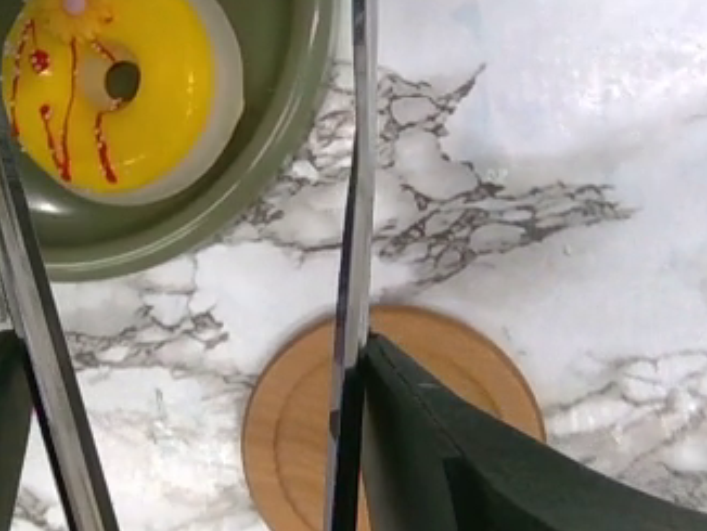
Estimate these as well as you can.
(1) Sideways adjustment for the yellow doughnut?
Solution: Around 2.3 cm left.
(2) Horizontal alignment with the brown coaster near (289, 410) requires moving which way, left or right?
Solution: right
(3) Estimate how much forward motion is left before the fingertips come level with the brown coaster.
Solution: Still 4.6 cm.
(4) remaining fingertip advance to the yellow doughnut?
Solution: 10.3 cm more.
